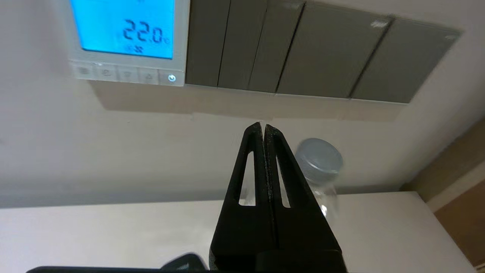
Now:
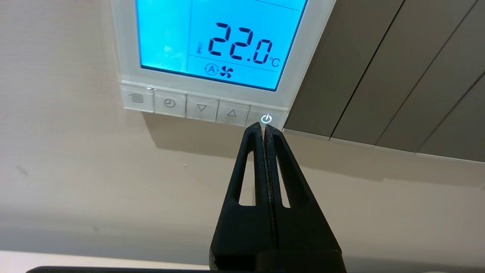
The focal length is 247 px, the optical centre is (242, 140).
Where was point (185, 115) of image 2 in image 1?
[118, 80]
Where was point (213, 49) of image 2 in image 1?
[126, 35]
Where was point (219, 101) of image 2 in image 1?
[138, 68]
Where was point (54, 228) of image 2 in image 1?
[30, 189]
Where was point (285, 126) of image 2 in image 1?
[186, 82]
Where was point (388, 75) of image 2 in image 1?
[238, 44]
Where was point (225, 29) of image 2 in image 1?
[130, 23]
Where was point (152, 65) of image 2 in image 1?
[90, 47]
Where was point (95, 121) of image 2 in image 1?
[55, 92]
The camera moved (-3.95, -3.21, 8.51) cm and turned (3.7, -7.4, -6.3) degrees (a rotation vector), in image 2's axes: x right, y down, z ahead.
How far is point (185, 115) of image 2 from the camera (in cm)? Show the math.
Same point in image 1: (118, 80)
Lens distortion: small
Corrected for the turn = (118, 80) rotated by (-3.7, 7.4, 6.3) degrees = (163, 89)
Disparity in y = 89 − 115 = -26 px
Pixels from centre = 89 − 140 = -51 px
Depth = (focal length × move down − pixels from centre × move ahead) ÷ disparity = (247 × (-3.21) − (-51) × 8.51) ÷ (-26) = (-792.87 − (-434.01)) ÷ (-26) = -358.86 ÷ (-26) = 13.8 cm
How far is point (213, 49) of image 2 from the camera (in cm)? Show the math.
Same point in image 1: (126, 35)
Lens distortion: small
Corrected for the turn = (126, 35) rotated by (-3.7, 7.4, 6.3) degrees = (175, 48)
Disparity in x = 175 − 213 = -38 px
Pixels from centre = 175 − 242 = -67 px
Depth = (focal length × move right − pixels from centre × move ahead) ÷ disparity = (247 × (-3.95) − (-67) × 8.51) ÷ (-38) = (-975.65 − (-570.17)) ÷ (-38) = -405.48 ÷ (-38) = 10.7 cm
